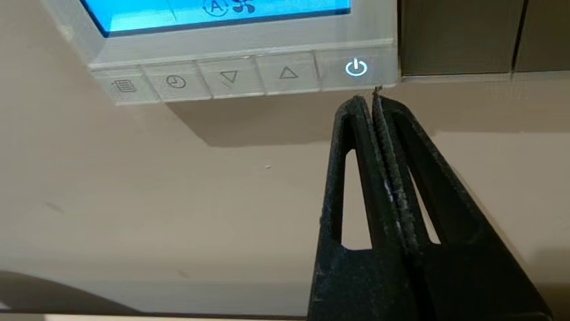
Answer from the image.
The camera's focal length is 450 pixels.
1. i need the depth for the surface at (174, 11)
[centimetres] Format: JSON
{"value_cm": 10.4}
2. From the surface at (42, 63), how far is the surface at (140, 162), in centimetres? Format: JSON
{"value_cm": 5.3}
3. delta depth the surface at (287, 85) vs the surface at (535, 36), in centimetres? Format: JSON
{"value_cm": 2.0}
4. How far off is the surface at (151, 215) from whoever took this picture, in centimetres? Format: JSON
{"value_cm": 21.6}
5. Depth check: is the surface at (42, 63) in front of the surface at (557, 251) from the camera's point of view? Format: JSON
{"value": true}
